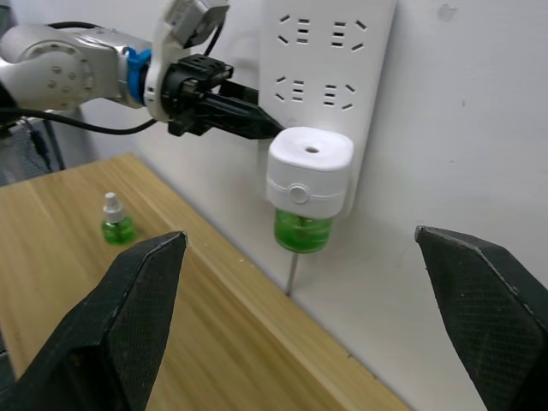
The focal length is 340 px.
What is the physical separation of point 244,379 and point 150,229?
0.909 ft

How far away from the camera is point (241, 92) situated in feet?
1.012

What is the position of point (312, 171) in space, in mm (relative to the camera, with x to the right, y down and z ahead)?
(25, -22, 222)

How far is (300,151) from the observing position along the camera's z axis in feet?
0.768

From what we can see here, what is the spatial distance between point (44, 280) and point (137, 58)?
32.5 cm

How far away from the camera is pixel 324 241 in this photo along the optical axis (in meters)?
0.271

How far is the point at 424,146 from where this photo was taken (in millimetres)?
249

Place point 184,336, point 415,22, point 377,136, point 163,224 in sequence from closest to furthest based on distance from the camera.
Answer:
1. point 415,22
2. point 377,136
3. point 184,336
4. point 163,224

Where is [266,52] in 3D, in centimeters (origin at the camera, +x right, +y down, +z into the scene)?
(-0.6, -11.9, 26.1)

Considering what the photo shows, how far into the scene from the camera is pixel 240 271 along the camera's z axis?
1.586ft

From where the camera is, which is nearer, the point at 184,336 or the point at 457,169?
the point at 457,169

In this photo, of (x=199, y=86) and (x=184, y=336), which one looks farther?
(x=184, y=336)

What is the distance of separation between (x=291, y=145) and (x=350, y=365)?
284 millimetres

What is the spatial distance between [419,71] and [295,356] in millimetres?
322

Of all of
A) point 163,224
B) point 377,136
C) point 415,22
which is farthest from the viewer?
point 163,224

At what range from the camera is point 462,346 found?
7.9cm

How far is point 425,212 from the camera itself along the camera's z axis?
0.268 metres

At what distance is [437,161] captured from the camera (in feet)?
0.808

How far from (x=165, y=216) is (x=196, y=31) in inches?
13.96

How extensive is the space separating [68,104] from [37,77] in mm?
32

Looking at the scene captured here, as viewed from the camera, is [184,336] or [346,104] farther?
[184,336]

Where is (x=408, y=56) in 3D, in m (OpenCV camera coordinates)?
(0.093, -0.104, 0.232)

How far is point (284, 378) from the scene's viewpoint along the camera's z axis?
14.51 inches
